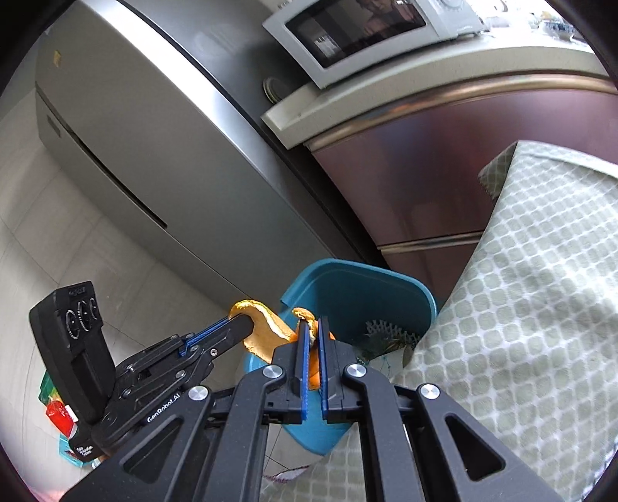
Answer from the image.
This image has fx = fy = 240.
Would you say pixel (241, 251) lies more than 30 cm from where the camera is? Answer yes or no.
Yes.

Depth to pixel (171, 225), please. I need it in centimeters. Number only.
65.3

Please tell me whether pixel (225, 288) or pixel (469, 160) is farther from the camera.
pixel (225, 288)

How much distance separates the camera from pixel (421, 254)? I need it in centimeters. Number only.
54.4

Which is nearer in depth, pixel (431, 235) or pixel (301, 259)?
pixel (431, 235)

